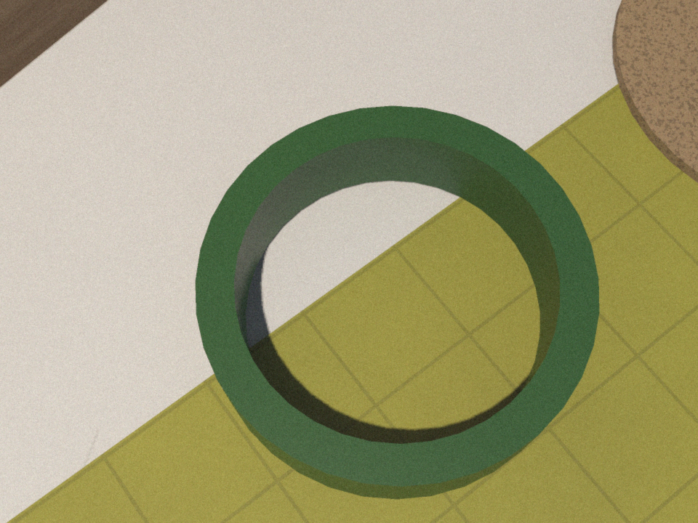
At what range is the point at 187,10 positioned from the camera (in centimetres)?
26.5

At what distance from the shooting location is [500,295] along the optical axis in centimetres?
23.0

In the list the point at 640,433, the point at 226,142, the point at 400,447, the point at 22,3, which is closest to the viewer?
the point at 400,447

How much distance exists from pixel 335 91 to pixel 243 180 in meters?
0.05

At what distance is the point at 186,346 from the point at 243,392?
0.04 metres

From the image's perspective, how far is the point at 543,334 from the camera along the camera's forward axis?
219mm

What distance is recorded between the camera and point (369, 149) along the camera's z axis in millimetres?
225

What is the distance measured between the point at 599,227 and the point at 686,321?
0.03 m

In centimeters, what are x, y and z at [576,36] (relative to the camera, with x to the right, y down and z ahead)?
(6.7, -6.6, 26.1)

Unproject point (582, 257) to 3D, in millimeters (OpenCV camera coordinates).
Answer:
(55, -1, 208)

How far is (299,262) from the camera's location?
0.23m

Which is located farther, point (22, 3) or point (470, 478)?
point (22, 3)

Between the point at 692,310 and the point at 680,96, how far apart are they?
6.2 cm

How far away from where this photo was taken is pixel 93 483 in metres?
0.21

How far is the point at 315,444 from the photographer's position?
0.631ft

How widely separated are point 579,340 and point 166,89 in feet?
0.45

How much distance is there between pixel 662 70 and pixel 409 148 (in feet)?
0.27

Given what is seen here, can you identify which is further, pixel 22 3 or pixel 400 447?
pixel 22 3

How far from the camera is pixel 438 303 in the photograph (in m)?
0.23

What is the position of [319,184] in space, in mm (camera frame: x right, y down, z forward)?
(-8, -20, 233)

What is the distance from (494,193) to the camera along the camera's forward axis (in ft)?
0.74

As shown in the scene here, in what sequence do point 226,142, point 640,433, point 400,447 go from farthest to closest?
point 226,142
point 640,433
point 400,447
